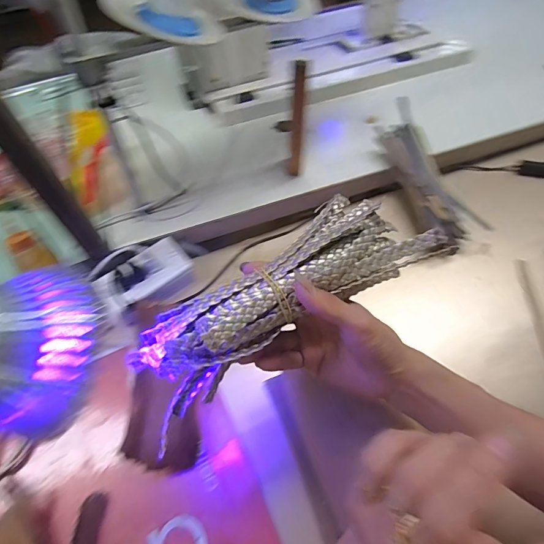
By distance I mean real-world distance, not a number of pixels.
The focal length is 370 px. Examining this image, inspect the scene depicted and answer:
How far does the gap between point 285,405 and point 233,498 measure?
0.366 ft

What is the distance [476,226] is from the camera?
0.534 m

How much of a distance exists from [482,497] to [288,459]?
31.1cm

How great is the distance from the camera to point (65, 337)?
174mm

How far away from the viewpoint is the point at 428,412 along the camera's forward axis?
281mm

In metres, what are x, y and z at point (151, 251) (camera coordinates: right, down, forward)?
(-0.173, -0.029, 0.524)

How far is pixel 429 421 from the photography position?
28.3 cm

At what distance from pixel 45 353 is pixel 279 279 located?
0.480 ft

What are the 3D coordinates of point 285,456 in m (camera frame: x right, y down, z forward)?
(0.016, 0.210, 0.416)

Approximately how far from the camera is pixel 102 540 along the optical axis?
38.5 centimetres

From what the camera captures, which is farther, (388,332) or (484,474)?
(388,332)

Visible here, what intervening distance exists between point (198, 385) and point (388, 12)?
0.835m

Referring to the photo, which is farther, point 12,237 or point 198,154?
point 198,154

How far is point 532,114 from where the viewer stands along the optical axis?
0.973 metres

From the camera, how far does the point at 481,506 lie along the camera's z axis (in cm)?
13.6

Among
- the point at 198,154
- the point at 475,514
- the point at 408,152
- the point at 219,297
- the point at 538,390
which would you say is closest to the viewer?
the point at 475,514

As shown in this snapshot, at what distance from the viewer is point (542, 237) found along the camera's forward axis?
1.809ft

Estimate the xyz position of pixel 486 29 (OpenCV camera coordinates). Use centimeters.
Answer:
(55.5, -62.7, 94.6)

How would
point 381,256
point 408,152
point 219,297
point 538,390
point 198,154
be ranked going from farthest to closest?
point 198,154
point 408,152
point 538,390
point 381,256
point 219,297

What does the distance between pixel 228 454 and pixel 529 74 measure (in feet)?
3.671

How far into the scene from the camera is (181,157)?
1.799 ft

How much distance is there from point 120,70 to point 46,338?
81.7 centimetres

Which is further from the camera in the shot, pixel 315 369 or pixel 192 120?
pixel 192 120
